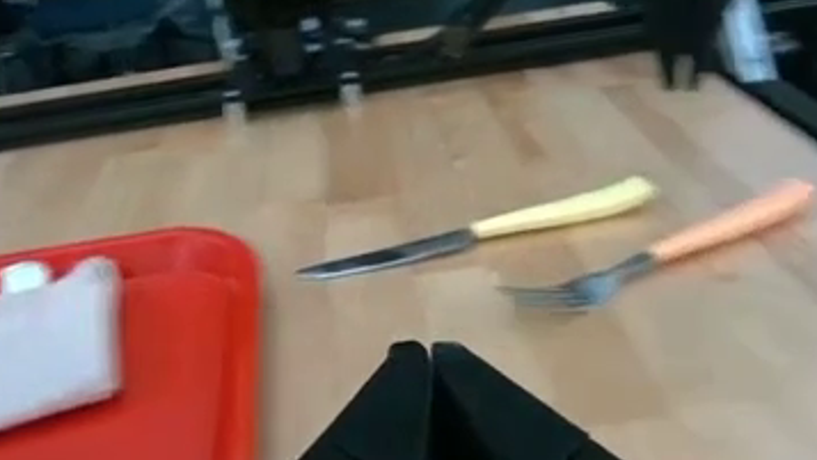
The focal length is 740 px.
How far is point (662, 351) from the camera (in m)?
0.341
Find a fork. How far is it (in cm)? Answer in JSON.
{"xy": [776, 207], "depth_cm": 41.1}
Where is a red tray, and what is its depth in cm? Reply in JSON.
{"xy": [145, 451], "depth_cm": 33.1}
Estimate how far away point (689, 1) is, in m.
0.330
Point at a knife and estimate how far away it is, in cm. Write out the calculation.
Pixel: (593, 207)
Endpoints: (326, 278), (654, 188)
Apparent span = √((654 - 326)² + (278 - 188)²) = 340 px
True span ≈ 20.4 cm
Distance = focal length × true span / apparent span = 740 × 20.4 / 340 = 44.4 cm
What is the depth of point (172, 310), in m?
0.423
